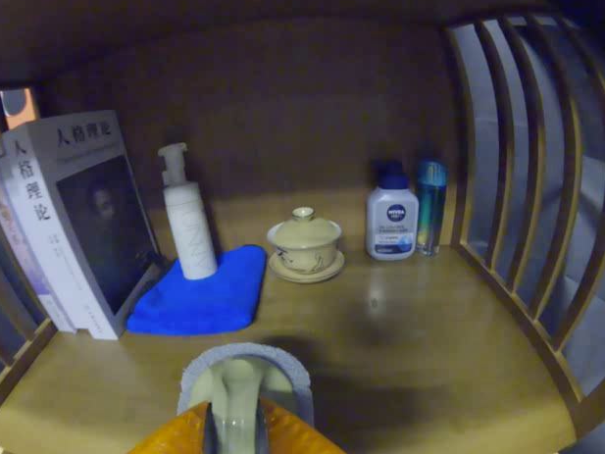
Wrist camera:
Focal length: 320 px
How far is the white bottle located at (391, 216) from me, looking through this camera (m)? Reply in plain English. About 0.371 m from the camera.
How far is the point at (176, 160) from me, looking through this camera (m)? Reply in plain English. About 0.333 m from the camera.
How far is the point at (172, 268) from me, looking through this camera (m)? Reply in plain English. About 0.381 m from the camera.
